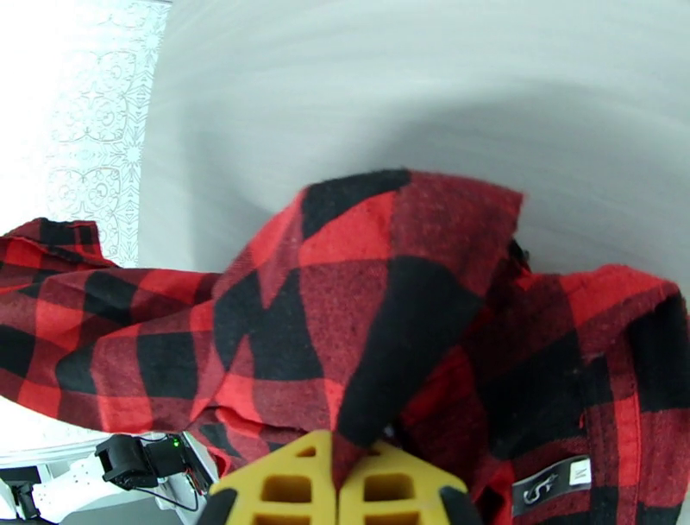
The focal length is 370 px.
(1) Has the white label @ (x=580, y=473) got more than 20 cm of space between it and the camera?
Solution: no
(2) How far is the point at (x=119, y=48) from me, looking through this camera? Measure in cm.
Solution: 46.4 cm
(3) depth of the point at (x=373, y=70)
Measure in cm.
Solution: 15.5 cm
